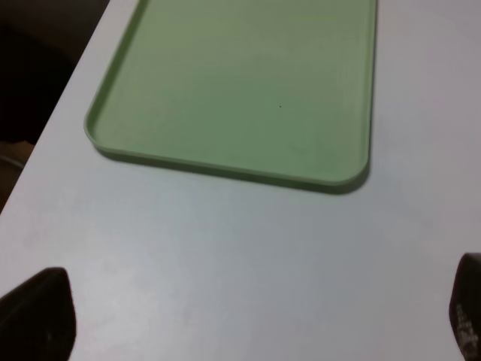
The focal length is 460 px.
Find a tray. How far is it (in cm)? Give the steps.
Pixel: (248, 90)
Edge pixels: (101, 84), (371, 97)
Size in pixels = sqrt((371 - 101)^2 + (97 - 84)^2) = 270 px
True size: about 24.1 cm
Distance = focal length * true size / size in pixels = 460 * 24.1 / 270 = 41.1 cm
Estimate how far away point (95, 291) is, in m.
0.328
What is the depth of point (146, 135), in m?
0.391
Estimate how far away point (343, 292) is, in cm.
32.3
